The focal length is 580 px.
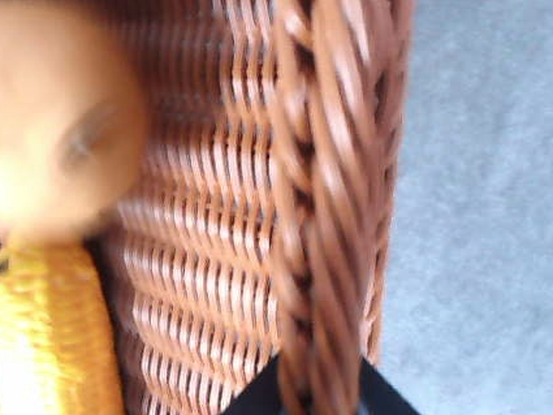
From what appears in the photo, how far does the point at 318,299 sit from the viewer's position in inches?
3.67

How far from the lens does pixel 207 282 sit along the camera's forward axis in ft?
0.59

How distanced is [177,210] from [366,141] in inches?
4.13

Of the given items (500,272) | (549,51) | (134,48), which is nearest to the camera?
(134,48)

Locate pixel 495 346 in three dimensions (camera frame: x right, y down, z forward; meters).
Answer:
(0.092, 0.059, 0.238)

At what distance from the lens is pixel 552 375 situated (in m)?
0.23

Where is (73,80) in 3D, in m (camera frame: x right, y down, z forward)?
(-0.053, -0.033, 0.164)

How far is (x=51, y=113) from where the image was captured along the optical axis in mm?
160

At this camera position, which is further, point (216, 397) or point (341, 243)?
point (216, 397)

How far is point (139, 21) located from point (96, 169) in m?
0.05

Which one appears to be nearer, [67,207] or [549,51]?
[67,207]

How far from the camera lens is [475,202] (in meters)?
0.23

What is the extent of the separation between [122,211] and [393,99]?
0.417ft

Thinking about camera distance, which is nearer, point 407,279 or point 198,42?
point 198,42

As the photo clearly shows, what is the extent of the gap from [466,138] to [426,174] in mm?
22

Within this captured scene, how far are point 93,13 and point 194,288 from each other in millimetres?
89

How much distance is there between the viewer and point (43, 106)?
0.526 feet

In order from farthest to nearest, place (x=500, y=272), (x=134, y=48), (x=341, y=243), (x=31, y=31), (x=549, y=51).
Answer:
(x=500, y=272), (x=549, y=51), (x=134, y=48), (x=31, y=31), (x=341, y=243)

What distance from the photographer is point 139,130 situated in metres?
0.18

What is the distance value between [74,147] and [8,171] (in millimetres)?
17

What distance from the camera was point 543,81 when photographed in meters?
0.21

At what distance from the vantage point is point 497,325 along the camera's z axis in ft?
0.78

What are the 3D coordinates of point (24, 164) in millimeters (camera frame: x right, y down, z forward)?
(-65, -11, 161)
